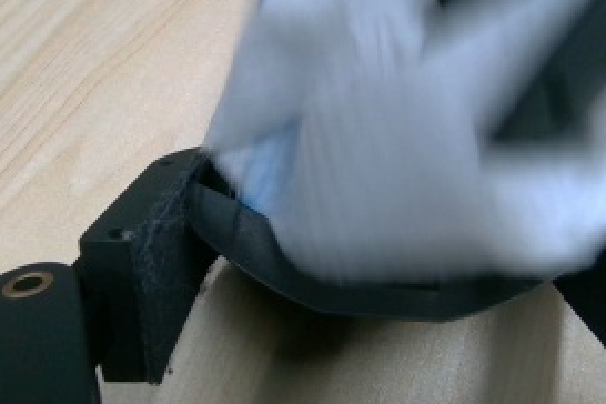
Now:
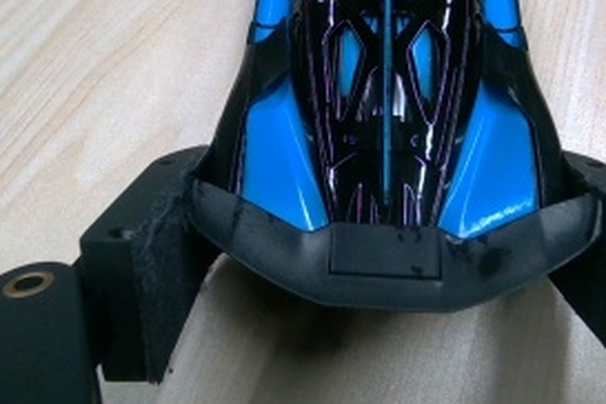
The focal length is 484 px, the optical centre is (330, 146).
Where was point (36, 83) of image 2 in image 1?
[33, 86]
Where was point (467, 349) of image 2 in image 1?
[456, 362]
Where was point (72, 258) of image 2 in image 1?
[70, 259]
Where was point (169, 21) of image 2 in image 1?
[167, 26]
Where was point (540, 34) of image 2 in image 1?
hidden
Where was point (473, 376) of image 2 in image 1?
[462, 389]
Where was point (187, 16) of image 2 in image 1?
[185, 22]
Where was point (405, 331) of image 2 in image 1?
[395, 343]
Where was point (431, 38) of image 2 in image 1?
moved
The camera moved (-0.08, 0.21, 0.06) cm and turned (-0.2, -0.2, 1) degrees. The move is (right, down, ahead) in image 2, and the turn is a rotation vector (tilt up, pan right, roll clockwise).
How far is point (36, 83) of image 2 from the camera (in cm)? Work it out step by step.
Same point in image 1: (33, 86)
Lens distortion: small
Corrected for the turn = (33, 86) rotated by (0.2, 0.2, -1) degrees = (34, 90)
Disparity in y = 90 − 83 = 7 px, too small to triangulate
Depth ≈ 13.8 cm
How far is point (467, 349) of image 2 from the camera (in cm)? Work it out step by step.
Same point in image 1: (456, 362)
Lens distortion: small
Corrected for the turn = (456, 362) rotated by (0.2, 0.2, -1) degrees = (461, 358)
Disparity in y = 358 − 349 = 9 px, too small to triangulate
Depth ≈ 9.8 cm
